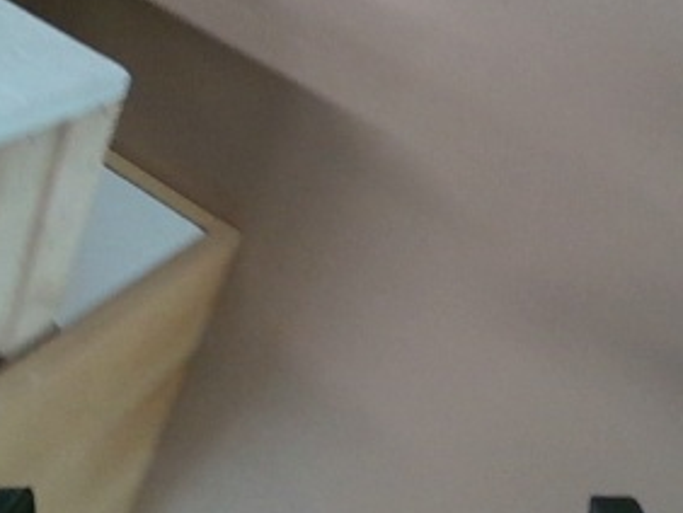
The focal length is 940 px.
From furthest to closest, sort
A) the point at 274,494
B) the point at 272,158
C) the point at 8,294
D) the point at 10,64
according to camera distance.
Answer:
1. the point at 274,494
2. the point at 272,158
3. the point at 8,294
4. the point at 10,64

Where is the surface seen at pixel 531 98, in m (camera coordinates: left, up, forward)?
(-0.074, 0.062, 0.357)

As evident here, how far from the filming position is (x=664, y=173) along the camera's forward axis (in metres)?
0.347

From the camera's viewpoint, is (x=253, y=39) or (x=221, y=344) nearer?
(x=253, y=39)

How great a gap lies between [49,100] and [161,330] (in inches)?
6.71

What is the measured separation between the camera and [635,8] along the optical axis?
0.327 m

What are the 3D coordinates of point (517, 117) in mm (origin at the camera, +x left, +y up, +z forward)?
(-69, 55, 362)

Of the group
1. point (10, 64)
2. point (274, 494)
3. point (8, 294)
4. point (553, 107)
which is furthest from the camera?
point (274, 494)

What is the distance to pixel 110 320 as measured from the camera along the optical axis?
36.3cm

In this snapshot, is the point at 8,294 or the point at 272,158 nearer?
the point at 8,294

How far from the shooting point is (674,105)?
335 mm

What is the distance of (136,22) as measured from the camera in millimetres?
418

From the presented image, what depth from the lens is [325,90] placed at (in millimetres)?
392

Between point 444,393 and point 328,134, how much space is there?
0.128 meters

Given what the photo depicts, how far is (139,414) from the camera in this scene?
0.460 m

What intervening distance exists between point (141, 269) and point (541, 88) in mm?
179

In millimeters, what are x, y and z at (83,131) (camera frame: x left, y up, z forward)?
(78, 38, 284)

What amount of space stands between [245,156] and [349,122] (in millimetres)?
56

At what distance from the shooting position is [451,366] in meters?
0.422

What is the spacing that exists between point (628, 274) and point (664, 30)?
0.098 metres

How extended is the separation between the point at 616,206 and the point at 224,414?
0.769 feet

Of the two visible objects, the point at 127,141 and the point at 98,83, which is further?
the point at 127,141

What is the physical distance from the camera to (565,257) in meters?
0.378
